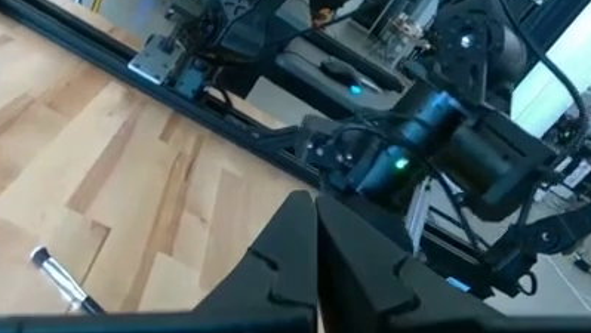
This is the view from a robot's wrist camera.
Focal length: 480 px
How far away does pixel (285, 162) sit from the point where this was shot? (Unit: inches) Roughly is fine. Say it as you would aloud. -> twenty-eight inches
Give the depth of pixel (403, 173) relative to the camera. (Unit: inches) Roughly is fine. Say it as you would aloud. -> sixteen inches
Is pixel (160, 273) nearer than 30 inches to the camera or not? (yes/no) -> yes
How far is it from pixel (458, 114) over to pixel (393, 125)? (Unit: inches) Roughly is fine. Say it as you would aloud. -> two inches
